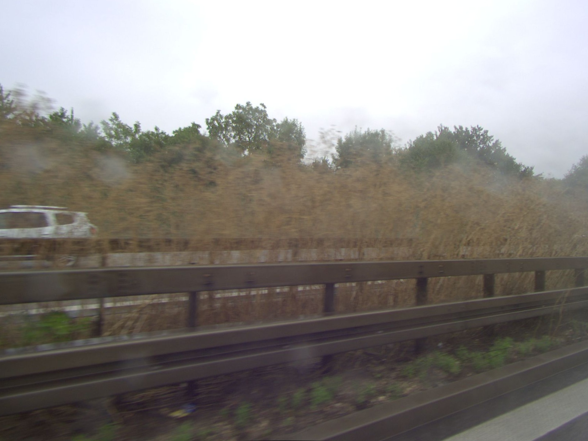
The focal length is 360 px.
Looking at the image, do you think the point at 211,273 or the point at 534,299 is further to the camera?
the point at 534,299

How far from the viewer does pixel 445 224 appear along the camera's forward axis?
4.42 meters

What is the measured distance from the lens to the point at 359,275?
3.54 meters

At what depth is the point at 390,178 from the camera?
4233 millimetres

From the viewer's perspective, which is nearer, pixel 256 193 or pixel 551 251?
pixel 256 193

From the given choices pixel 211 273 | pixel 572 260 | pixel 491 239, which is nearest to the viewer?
pixel 211 273

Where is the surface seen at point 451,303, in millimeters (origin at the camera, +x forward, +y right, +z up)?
(3879, 1676, -850)

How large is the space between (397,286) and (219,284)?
8.96 ft

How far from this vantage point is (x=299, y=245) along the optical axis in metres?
3.51

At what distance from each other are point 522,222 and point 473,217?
64 centimetres

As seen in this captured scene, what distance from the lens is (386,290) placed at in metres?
4.60

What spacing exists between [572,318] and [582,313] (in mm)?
483

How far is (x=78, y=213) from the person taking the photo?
2474 mm

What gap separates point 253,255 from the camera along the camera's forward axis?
343cm

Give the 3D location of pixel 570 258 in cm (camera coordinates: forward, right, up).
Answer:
(576, 433, -57)

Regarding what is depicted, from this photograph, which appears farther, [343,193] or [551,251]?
[551,251]

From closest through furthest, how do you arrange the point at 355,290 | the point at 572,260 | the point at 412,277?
the point at 355,290, the point at 412,277, the point at 572,260

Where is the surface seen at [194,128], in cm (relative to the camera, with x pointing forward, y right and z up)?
(419, -115, 102)

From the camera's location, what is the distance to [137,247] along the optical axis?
3.34 metres

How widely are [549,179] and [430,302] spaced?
11.8ft

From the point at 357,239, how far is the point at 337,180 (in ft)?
2.22

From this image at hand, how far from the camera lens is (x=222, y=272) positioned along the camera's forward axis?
276cm

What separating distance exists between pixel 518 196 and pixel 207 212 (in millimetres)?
4534
